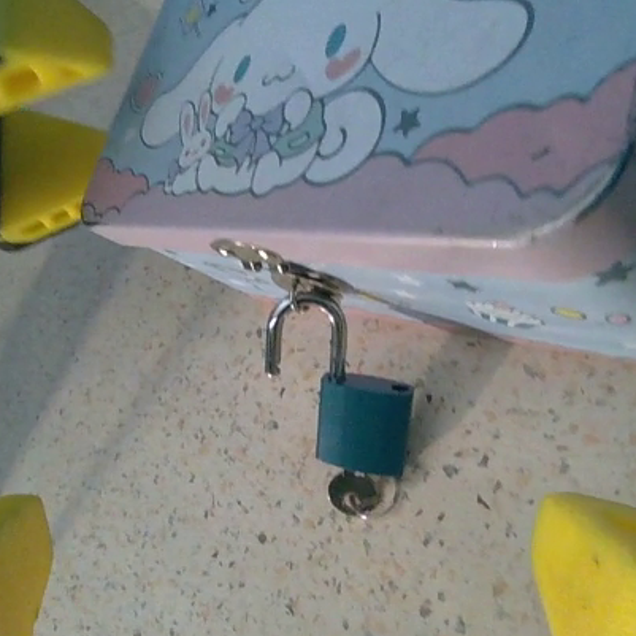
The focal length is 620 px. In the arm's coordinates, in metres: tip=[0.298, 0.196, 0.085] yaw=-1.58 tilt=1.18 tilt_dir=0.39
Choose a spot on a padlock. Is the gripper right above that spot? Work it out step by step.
Padlock: at (363, 422)
Spot straight below the gripper: (522, 575)
Error right in the picture ≈ -0.024 m
Error up in the picture ≈ 0.037 m
Picture right, in the arm's axes = (cos(yaw), sin(yaw)) = (cos(-1.58), sin(-1.58)) = (-0.009, -1.000)
Picture up, in the arm's axes = (-sin(yaw), cos(yaw)) = (1.000, -0.009)
Move = error right * picture right + error up * picture up = -0.024 * (-0.009, -1.000) + 0.037 * (1.000, -0.009) = (0.037, 0.024) m
New position = tip + move = (0.298, 0.196) + (0.037, 0.024) = (0.335, 0.220) m
Length of the move = sqrt(0.037^2 + 0.024^2) = 0.044 m
Lined up (within 0.02 m)? 0.044 >= 0.02, so no
